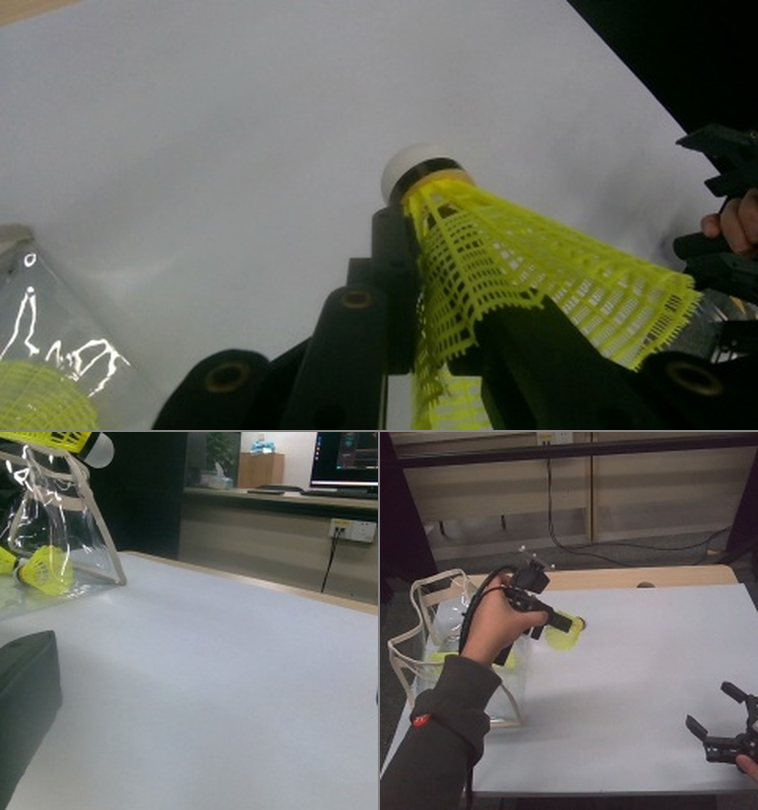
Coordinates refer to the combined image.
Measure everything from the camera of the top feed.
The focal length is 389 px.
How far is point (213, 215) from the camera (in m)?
0.266
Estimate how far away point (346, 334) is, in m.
0.064
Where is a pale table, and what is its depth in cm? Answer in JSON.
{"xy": [222, 135], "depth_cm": 28.5}
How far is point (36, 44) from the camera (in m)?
0.261
